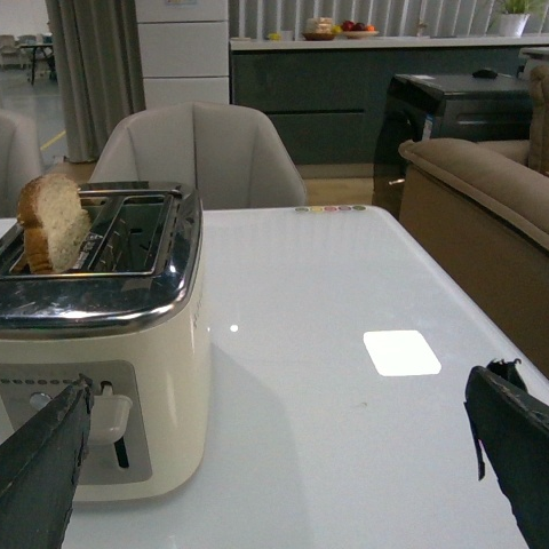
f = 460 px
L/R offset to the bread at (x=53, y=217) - 0.137 metres left.
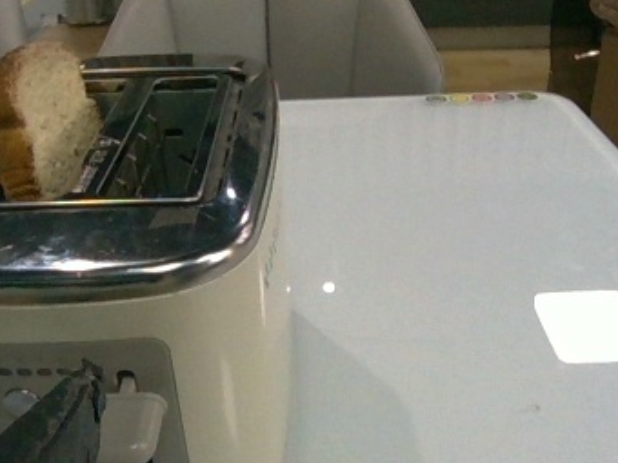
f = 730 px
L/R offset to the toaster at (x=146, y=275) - 0.066 metres left.
